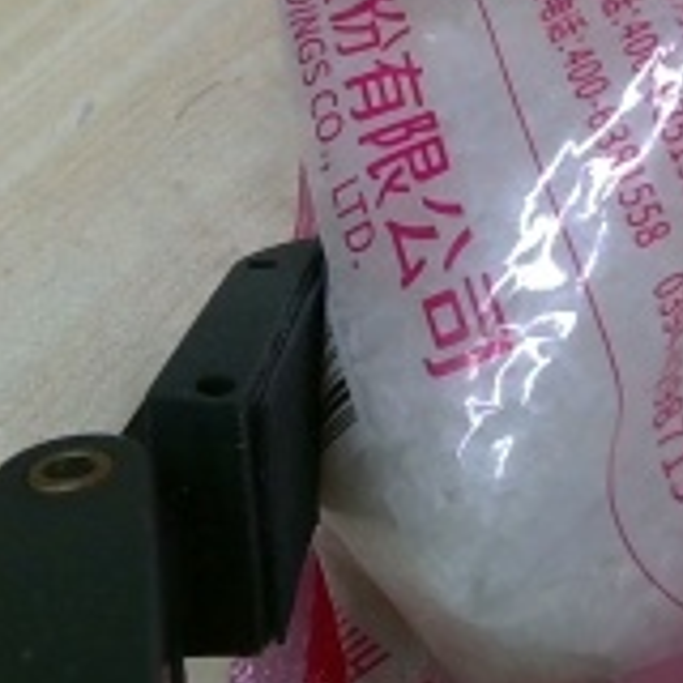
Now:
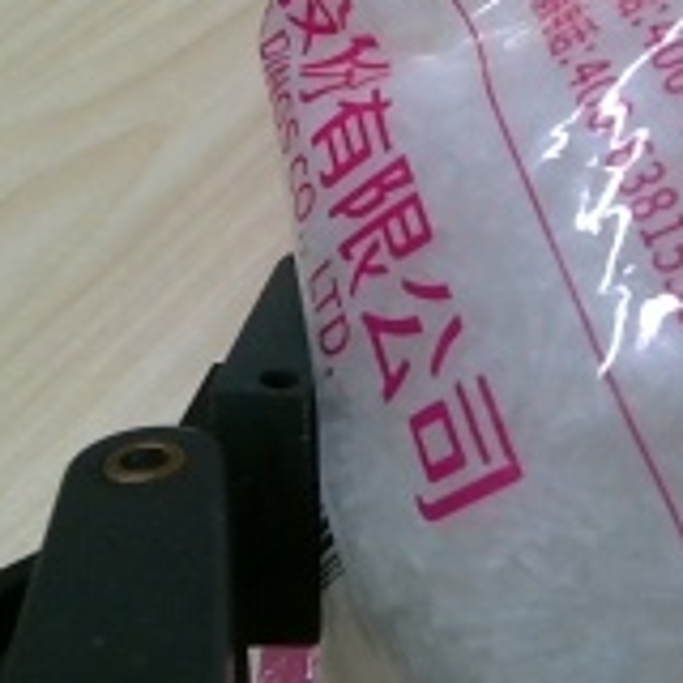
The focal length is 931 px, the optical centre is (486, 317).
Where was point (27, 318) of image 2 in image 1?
out of view
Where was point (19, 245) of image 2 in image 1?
out of view
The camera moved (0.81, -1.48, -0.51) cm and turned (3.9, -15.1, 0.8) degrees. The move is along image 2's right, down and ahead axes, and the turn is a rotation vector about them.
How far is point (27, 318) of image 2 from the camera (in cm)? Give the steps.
Match in image 1: out of view, so can't triangulate
Estimated depth: about 16.0 cm
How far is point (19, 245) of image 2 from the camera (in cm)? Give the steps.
Match in image 1: out of view, so can't triangulate
Estimated depth: about 16.8 cm
